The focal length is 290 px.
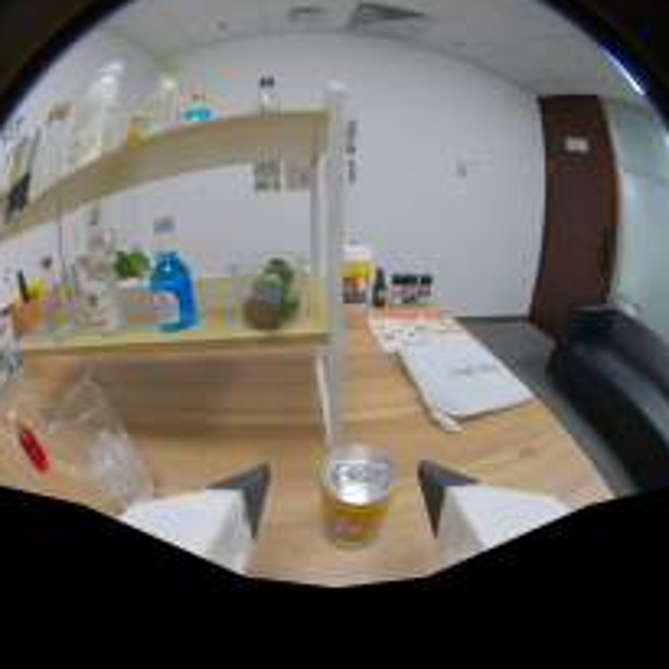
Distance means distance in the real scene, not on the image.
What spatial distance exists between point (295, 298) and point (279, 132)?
0.136 metres

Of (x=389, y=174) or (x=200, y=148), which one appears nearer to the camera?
(x=200, y=148)

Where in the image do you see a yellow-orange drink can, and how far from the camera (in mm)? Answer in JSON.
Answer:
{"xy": [360, 500], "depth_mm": 159}

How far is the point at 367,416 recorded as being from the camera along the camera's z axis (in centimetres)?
36.3

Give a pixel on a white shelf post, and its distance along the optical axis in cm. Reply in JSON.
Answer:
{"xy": [334, 259], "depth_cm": 19.7}

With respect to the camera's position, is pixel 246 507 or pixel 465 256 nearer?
pixel 246 507

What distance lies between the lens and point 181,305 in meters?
0.219

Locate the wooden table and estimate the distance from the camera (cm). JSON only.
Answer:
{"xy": [494, 438], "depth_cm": 31.0}

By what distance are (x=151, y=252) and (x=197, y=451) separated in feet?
6.728

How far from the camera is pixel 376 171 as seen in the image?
1.768 m

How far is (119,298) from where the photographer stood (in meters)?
0.223

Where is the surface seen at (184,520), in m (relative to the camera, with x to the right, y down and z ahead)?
(-0.046, 0.058, 0.064)

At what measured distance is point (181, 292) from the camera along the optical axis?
0.215m

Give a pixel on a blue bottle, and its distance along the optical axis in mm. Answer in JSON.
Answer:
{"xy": [171, 292], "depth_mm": 208}

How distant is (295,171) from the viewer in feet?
5.584

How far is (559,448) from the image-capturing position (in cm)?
27.0

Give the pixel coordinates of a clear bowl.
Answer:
(269, 295)

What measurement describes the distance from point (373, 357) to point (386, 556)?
0.345 meters

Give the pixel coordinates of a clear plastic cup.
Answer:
(99,429)

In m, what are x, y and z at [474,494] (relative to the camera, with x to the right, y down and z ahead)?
(0.049, 0.056, 0.079)

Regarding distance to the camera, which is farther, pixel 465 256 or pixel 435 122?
pixel 465 256

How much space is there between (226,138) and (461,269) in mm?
2359

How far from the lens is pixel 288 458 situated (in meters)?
0.298
